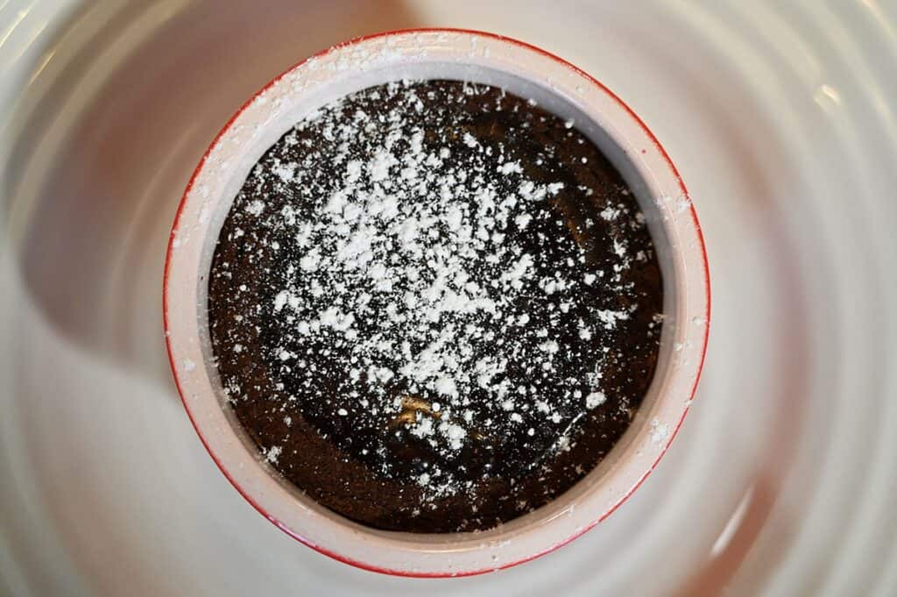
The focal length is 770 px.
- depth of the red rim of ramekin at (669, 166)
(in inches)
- about 5 in
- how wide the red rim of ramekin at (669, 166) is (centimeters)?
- about 9 cm
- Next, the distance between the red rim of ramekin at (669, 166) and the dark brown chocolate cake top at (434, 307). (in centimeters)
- about 5 cm
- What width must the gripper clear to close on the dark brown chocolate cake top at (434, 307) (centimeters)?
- about 8 cm
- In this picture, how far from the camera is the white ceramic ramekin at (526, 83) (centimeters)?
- about 13 cm
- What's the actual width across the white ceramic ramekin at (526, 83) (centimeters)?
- about 9 cm
